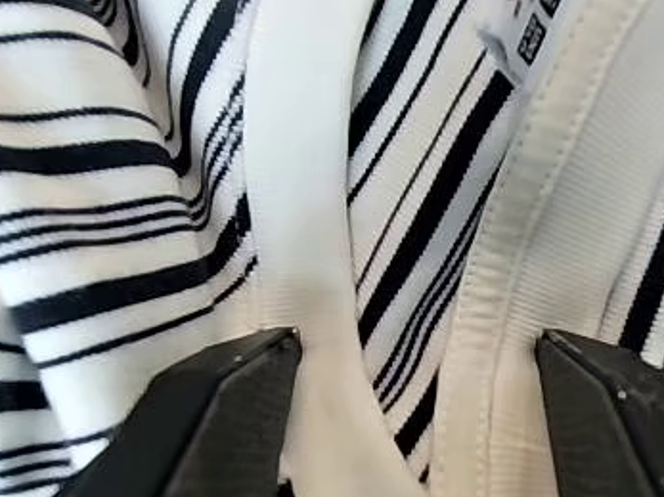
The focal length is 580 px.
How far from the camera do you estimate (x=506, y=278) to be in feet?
0.322

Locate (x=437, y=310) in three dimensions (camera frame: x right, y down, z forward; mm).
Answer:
(19, 11, 103)

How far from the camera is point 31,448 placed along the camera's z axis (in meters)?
0.091

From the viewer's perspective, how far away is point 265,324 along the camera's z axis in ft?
0.339

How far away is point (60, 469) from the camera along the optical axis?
0.091 meters

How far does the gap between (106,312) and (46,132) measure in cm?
2.9

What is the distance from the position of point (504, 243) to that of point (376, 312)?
0.026 meters

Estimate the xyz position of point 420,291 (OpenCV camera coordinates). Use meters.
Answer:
(0.016, 0.008, 0.104)

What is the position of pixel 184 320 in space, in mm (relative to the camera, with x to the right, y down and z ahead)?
(-24, 12, 100)

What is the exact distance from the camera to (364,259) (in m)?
0.106

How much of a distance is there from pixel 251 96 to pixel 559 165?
55mm

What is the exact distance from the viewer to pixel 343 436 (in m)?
0.097

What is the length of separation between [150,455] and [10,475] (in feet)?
0.125

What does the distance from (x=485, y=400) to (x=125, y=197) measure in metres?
0.068

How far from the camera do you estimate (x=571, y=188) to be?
0.319ft

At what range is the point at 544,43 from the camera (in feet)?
0.330

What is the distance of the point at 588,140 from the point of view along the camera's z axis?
0.096 meters
